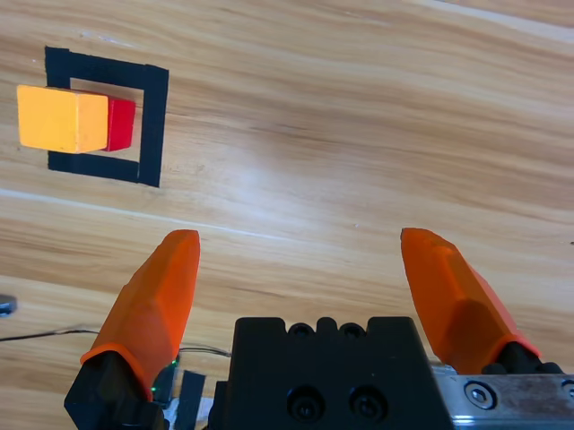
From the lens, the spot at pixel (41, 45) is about 28.6 cm away.
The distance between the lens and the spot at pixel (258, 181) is 32.1 cm.
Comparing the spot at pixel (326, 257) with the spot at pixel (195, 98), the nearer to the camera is the spot at pixel (195, 98).
